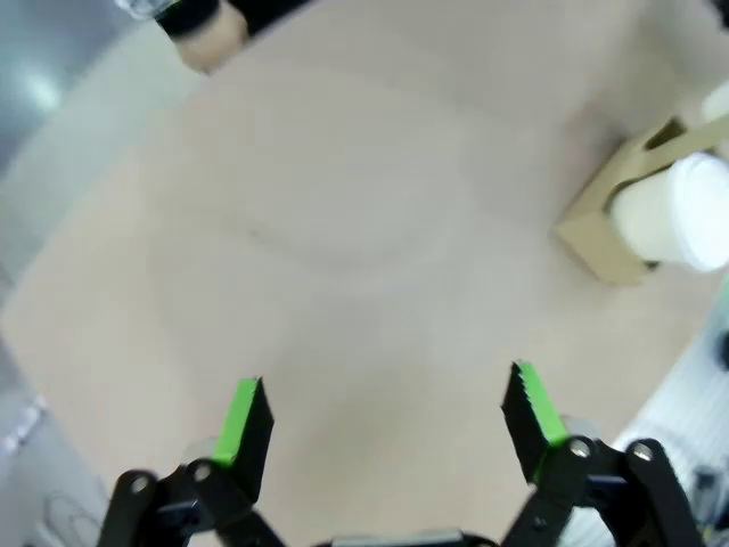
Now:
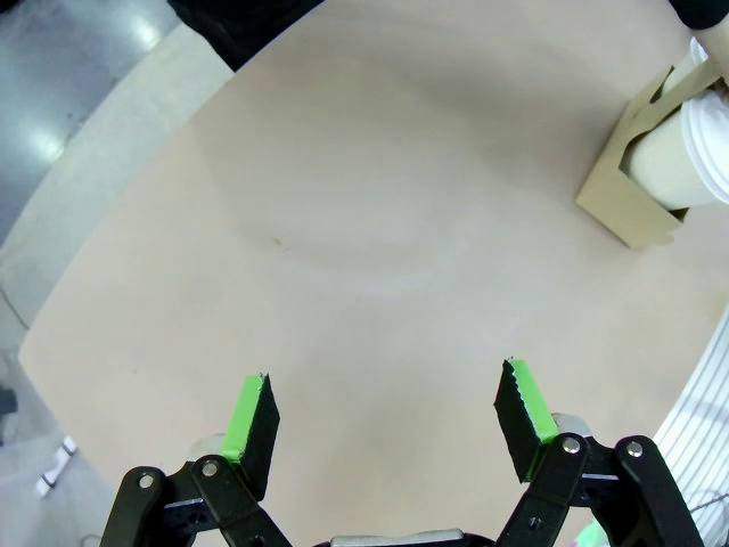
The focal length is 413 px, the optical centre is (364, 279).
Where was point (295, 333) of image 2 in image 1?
[266, 325]
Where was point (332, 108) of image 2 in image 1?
[324, 107]
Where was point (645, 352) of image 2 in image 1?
[602, 379]
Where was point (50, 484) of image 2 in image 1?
[21, 441]
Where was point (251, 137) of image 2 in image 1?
[241, 127]
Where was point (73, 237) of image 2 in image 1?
[59, 193]
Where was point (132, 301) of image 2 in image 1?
[112, 278]
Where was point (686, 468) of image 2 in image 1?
hidden
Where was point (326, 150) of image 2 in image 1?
[313, 149]
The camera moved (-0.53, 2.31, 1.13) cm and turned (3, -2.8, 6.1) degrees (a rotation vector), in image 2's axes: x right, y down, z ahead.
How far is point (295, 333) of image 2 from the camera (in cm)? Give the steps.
In image 1: (266, 325)
Lens distortion: small
Corrected for the turn = (266, 325) rotated by (-3, 2.8, -6.1) degrees = (293, 356)
Parallax in y = 356 − 333 = 23 px
Pixels from centre = 356 − 279 = 77 px
Depth = (focal length × move down − pixels from centre × move ahead) / parallax = (413 × 2.31 − 77 × 1.13) / 23 = (954.03 − 87.01) / 23 = 867.02 / 23 = 37.7 cm
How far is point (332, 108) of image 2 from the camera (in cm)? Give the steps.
In image 1: (324, 107)
Lens distortion: too large to triangulate
Estimated depth ≈ 39.7 cm
